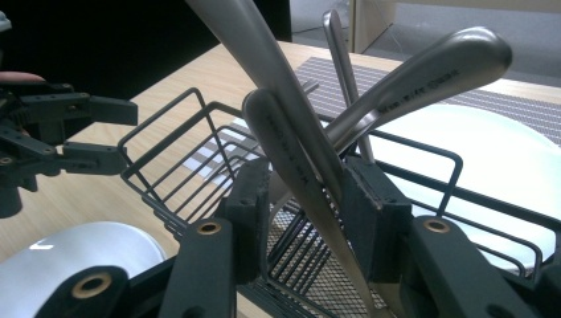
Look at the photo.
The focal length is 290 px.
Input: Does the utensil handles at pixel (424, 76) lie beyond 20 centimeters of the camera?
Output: nope
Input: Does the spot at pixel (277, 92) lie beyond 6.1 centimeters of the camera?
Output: yep
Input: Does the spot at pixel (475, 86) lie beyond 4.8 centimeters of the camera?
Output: yep
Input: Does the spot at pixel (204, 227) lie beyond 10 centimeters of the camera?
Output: nope
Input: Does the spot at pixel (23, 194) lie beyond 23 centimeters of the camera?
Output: yep
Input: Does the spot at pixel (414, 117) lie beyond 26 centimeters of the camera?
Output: yep
